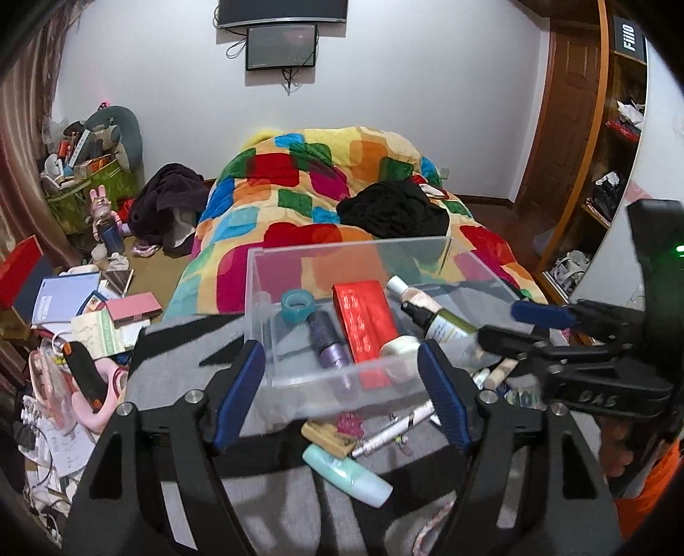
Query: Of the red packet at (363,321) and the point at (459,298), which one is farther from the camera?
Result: The point at (459,298).
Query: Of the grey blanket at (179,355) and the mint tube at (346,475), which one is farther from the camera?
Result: The grey blanket.
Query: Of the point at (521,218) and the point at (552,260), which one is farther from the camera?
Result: The point at (521,218).
